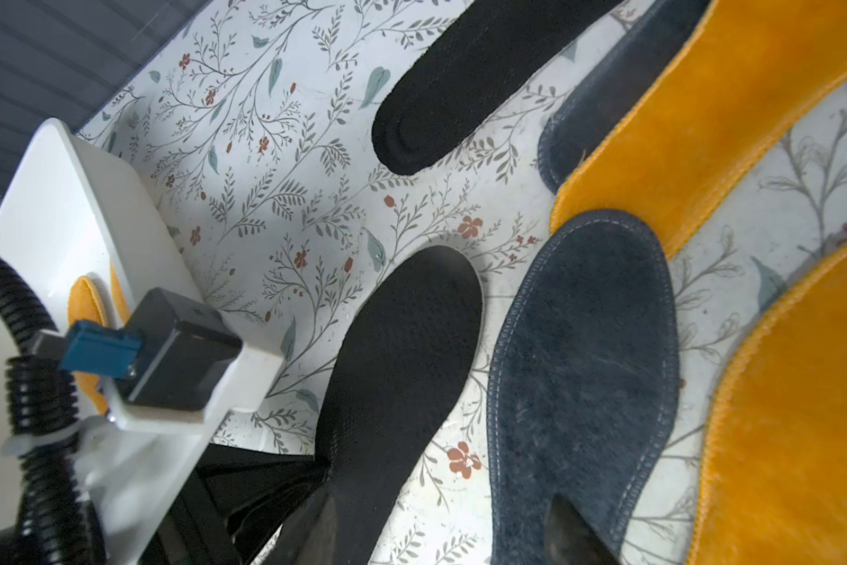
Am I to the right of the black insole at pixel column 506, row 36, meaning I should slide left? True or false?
false
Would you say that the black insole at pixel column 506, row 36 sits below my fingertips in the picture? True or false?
false
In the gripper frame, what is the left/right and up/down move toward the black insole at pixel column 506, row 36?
1.4 inches right, 5.1 inches up
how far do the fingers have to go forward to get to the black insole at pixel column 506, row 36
7.6 inches
